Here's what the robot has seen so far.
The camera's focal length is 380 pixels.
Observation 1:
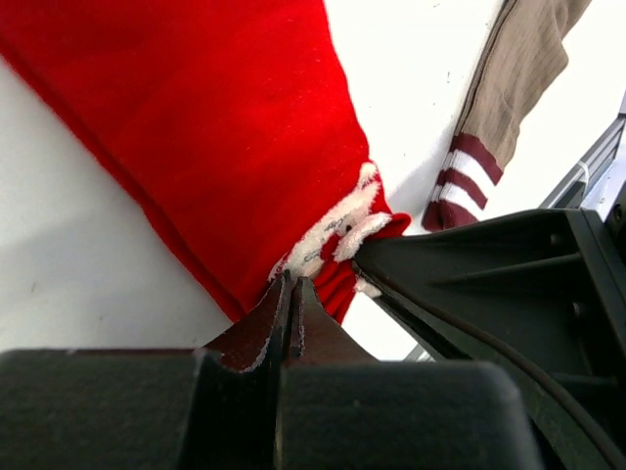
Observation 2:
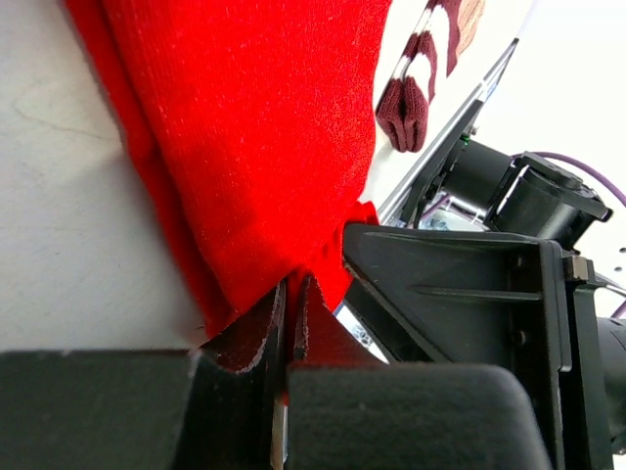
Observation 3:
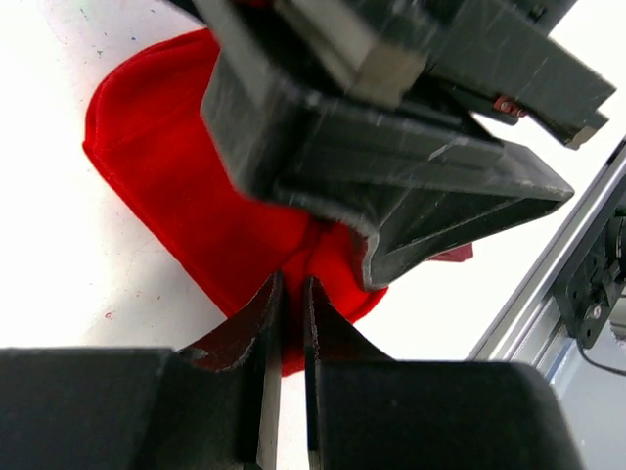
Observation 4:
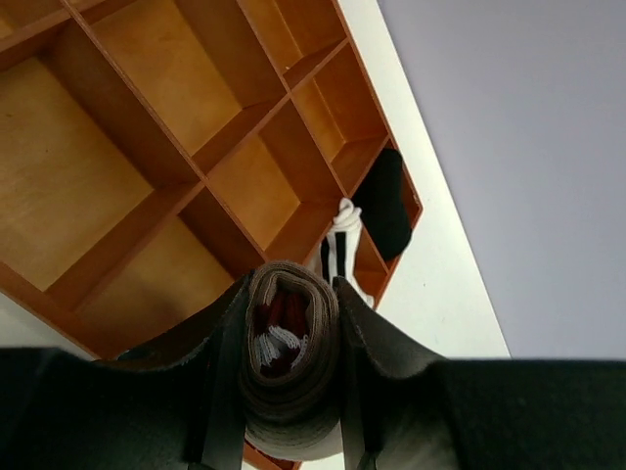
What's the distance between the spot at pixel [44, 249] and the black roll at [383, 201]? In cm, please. 23.8cm.
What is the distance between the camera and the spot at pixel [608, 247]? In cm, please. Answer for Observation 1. 11.4cm.
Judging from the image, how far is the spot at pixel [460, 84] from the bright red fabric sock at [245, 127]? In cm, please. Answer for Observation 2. 30.0cm.
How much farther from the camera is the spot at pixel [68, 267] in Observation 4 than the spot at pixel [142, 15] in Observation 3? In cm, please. 5.5cm.
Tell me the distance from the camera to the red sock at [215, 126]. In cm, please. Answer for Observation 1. 10.9cm.
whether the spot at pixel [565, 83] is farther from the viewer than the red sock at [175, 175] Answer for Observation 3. No.
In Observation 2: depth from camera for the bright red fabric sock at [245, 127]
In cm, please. 8.2cm.
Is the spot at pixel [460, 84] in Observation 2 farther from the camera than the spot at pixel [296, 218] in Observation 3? Yes.
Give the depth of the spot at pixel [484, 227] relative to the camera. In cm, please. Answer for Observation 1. 14.2cm.
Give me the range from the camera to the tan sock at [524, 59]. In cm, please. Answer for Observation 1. 23.4cm.
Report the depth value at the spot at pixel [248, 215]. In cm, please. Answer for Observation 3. 15.4cm.
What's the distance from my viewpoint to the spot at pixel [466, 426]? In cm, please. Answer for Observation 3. 3.0cm.
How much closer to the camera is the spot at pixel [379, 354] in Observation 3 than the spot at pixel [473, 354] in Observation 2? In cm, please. 6.8cm.
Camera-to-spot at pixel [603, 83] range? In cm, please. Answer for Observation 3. 8.1cm.
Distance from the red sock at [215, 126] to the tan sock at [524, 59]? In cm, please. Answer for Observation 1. 21.8cm.
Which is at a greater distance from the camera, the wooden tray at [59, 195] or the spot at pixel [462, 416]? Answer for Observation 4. The wooden tray at [59, 195].
